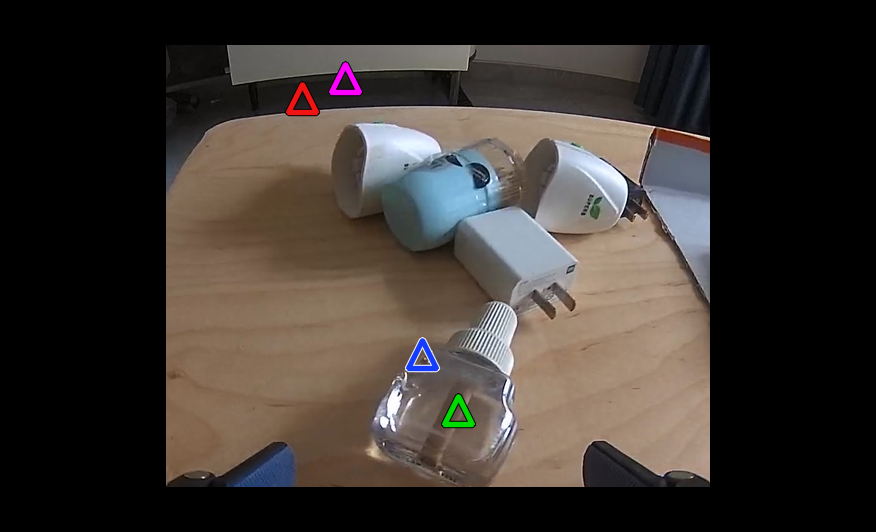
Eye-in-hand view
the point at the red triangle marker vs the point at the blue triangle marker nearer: The point at the blue triangle marker.
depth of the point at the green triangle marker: 14.9 centimetres.
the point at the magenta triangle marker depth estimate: 143.5 centimetres.
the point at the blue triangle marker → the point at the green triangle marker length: 4.8 centimetres.
